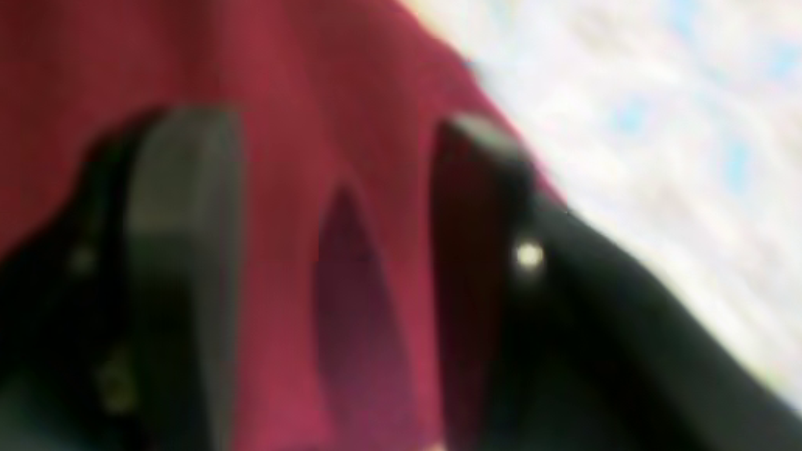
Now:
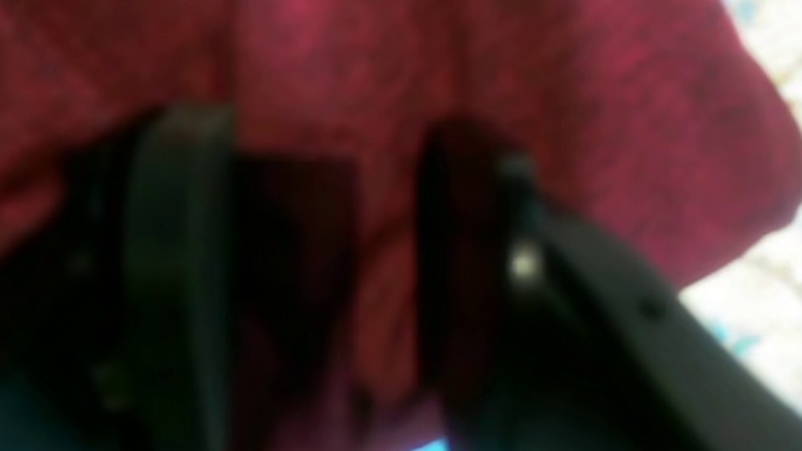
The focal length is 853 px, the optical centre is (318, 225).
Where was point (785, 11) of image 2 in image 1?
hidden
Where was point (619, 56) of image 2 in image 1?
hidden
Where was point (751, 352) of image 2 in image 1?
out of view
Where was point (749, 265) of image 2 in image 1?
out of view
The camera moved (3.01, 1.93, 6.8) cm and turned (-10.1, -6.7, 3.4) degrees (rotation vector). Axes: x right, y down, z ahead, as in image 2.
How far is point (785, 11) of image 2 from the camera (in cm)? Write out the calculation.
In image 1: hidden, so can't triangulate
Estimated depth ≈ 14.2 cm
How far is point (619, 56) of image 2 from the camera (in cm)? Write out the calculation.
In image 1: hidden, so can't triangulate
Estimated depth ≈ 11.4 cm
